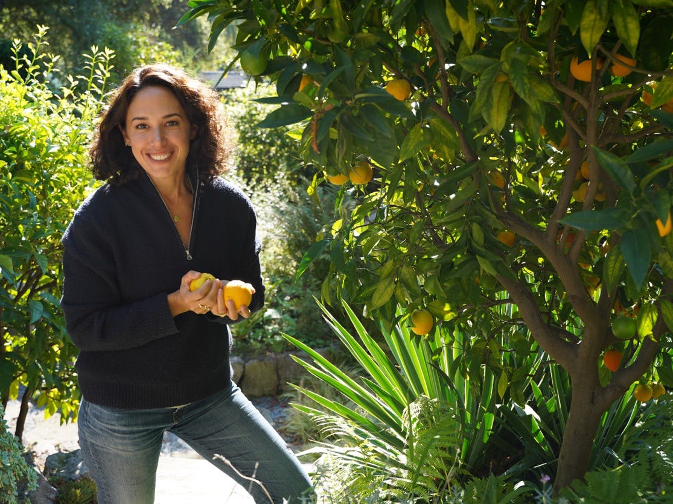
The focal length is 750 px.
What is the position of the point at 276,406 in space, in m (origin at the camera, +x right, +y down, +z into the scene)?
(-0.41, 1.07, 5.22)

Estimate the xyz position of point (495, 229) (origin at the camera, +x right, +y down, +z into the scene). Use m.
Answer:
(0.37, -0.05, 1.76)

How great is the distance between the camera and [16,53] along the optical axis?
3.08m

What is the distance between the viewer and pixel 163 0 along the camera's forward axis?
54.3ft

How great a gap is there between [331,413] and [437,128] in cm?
355

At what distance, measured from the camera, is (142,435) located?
2116mm

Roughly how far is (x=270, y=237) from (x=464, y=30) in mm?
4786

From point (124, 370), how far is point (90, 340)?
5.3 inches

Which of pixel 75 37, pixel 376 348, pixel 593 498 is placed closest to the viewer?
pixel 593 498

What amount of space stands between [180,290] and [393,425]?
1.10 metres

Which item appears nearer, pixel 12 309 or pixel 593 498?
pixel 593 498

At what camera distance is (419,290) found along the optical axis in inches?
62.0

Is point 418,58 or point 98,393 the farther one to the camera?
point 98,393

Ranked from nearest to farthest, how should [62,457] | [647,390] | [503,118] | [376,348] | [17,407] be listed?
[503,118], [647,390], [376,348], [62,457], [17,407]

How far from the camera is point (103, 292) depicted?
2081mm

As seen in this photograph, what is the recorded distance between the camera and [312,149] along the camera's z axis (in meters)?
1.31

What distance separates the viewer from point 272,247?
5994 mm

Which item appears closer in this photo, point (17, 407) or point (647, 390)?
point (647, 390)

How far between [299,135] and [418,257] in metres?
0.38

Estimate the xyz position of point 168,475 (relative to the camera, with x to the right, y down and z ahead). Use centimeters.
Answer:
(-81, 108, 364)

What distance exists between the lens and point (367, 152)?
127 centimetres

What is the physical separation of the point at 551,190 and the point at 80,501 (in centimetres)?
239

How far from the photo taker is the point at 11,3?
13.0 metres
